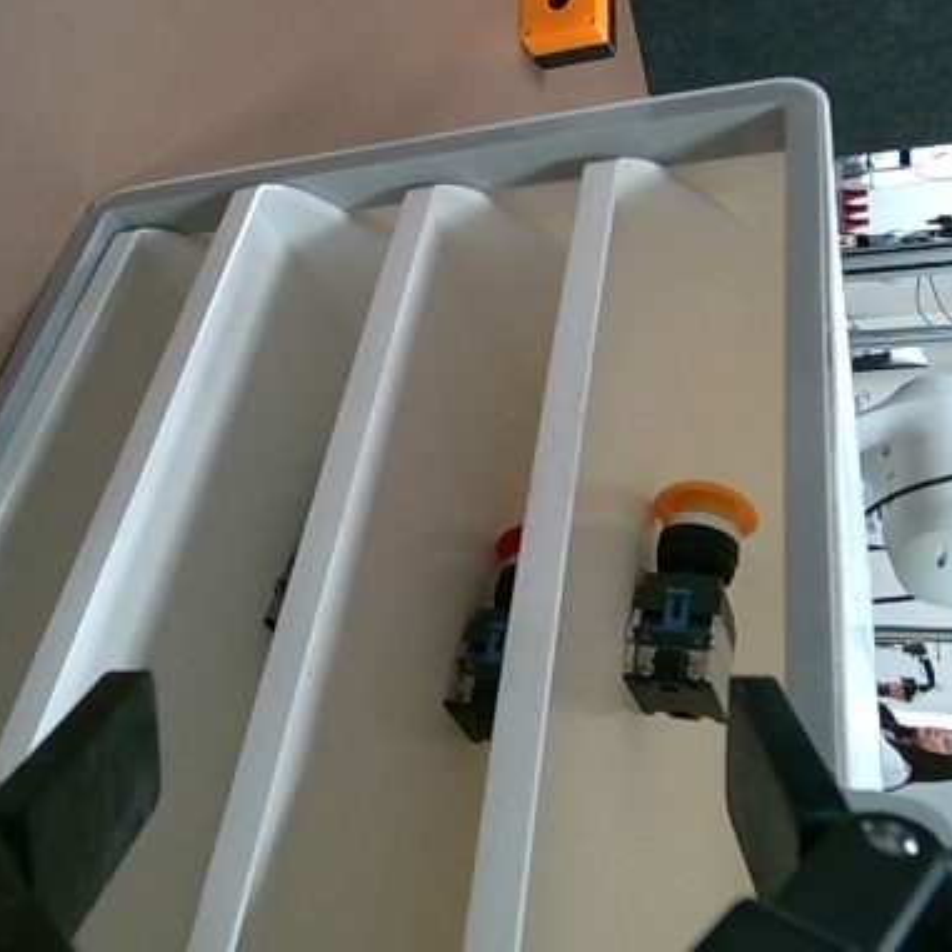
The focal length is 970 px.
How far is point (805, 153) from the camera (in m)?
0.280
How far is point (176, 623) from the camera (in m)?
0.302
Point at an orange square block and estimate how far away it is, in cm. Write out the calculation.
Position in the image: (570, 1)
Edge pixels: (521, 22), (615, 5)
Apparent size = √((615 - 521)² + (22 - 5)²) = 96 px
Real size ≈ 8.8 cm
Depth = focal length × real size / apparent size = 970 × 8.8 / 96 = 88.9 cm
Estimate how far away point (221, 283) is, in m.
0.331
